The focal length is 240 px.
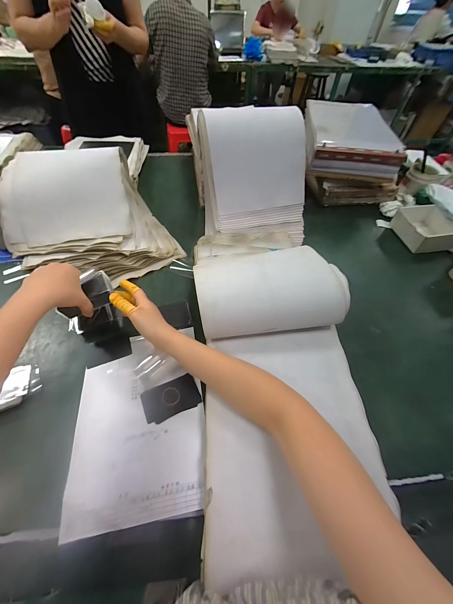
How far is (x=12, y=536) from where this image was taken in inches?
13.02

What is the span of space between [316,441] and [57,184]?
74.2 centimetres

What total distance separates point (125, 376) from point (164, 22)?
219.6 cm

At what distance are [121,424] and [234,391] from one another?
20.3 cm

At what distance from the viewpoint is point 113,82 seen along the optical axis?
963mm

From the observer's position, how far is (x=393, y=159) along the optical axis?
0.68 m

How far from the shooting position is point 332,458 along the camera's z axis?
0.26 m

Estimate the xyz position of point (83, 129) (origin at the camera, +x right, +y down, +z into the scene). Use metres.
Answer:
(-0.612, -0.739, 1.021)

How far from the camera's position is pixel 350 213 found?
2.498ft

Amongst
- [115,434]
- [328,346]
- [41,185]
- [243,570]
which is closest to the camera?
[243,570]

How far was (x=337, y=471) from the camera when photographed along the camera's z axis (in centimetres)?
25.1

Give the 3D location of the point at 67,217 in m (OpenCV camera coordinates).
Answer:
(-0.401, -0.213, 0.603)

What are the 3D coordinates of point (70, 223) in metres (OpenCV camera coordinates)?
(-0.398, -0.201, 0.609)

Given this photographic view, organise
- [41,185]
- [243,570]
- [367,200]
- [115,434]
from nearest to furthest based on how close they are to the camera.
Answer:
1. [243,570]
2. [115,434]
3. [41,185]
4. [367,200]

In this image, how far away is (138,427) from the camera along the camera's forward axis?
39.9 cm

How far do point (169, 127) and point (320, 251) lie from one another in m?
1.96

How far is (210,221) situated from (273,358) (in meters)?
0.43

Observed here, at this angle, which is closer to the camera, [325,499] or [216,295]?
[325,499]

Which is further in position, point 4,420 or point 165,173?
point 165,173

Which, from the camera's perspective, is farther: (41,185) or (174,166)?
(174,166)

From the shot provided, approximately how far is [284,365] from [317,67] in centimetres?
265.7

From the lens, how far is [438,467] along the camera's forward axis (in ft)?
1.26

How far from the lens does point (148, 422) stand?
40.4cm
